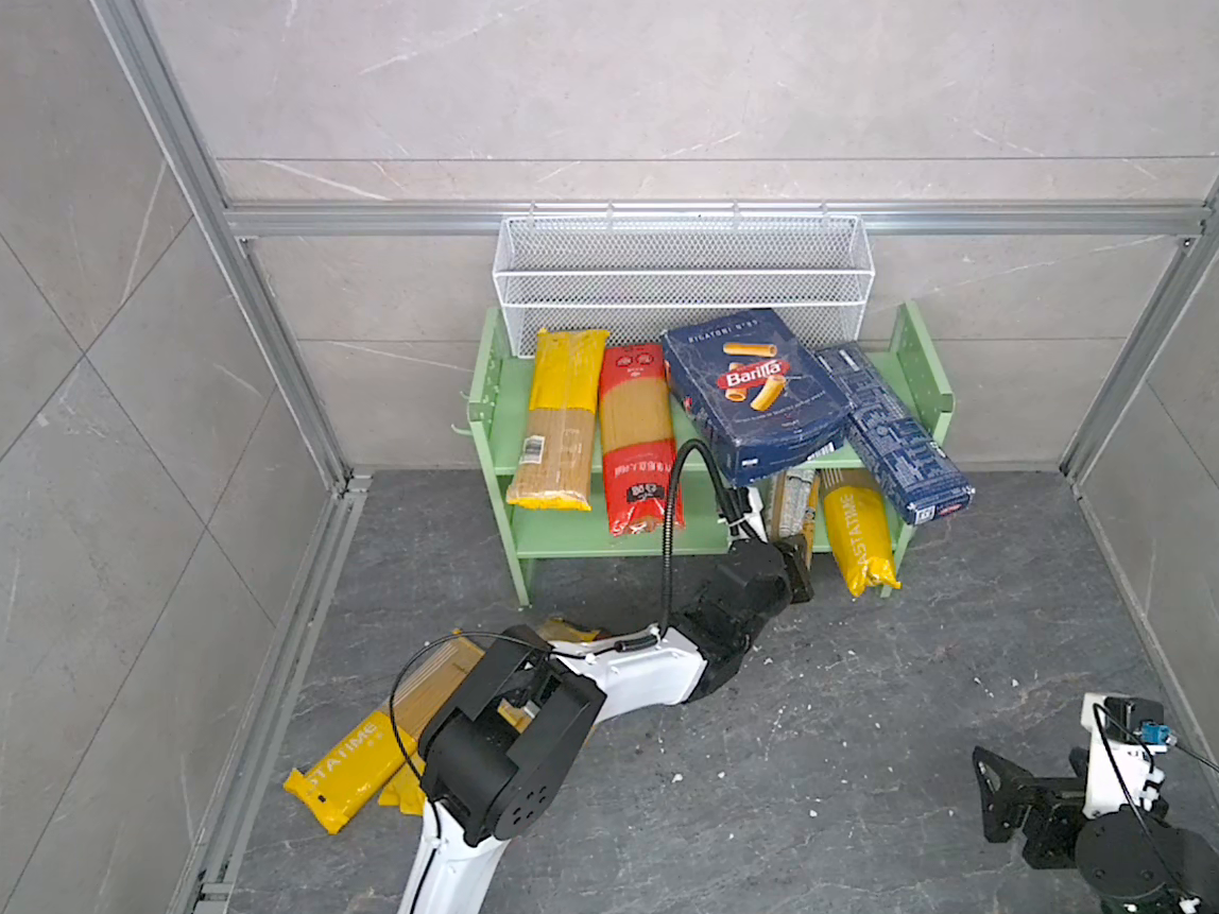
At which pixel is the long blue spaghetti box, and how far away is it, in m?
(925, 486), 0.782 m
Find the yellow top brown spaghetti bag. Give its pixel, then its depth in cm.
(559, 449), 82.6 cm
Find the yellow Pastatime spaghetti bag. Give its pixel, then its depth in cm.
(858, 523), 94.2 cm
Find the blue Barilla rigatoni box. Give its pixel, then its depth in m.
(770, 401), 0.834 m
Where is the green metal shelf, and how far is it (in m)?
(928, 389), 0.823 m
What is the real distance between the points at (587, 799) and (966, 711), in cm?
48.2
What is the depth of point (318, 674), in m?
1.006
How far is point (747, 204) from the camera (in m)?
0.927
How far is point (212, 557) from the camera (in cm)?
94.6
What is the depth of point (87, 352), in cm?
74.2
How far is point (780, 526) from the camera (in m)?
0.920
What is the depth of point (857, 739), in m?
0.944
